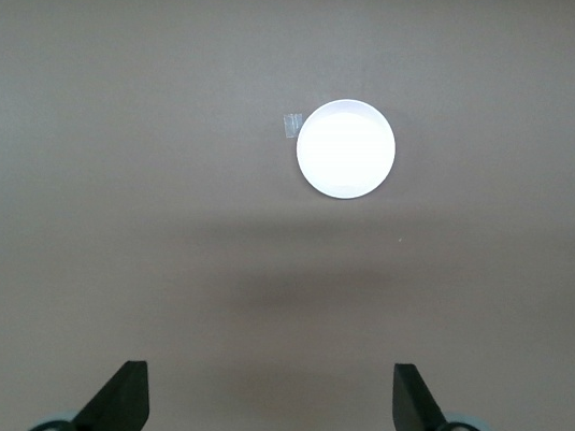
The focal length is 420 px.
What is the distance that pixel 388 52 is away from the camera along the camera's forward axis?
1.706 feet

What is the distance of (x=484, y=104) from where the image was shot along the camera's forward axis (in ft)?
1.717

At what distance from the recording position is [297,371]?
60.2 centimetres

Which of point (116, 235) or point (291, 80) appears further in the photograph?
point (116, 235)

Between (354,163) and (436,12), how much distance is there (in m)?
0.212

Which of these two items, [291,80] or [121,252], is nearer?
[291,80]

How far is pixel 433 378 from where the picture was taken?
1.931 ft

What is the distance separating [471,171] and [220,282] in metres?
0.370

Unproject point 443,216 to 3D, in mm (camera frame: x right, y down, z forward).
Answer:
(209, 1, 553)

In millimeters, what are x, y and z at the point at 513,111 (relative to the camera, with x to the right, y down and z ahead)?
(290, -134, 523)

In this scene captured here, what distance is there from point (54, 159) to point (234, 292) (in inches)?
12.04

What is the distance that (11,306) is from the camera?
0.612m

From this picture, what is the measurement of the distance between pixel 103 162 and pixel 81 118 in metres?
0.064

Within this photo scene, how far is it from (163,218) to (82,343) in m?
0.228

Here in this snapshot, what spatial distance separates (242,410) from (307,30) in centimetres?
53.9

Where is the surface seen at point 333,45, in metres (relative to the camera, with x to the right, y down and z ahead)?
(0.059, -0.215, 0.523)

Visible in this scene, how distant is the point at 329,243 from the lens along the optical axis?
0.569 m

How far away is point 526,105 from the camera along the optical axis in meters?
0.521

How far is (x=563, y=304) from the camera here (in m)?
0.563

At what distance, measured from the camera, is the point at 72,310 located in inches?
23.85

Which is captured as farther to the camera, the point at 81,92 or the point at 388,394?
the point at 388,394
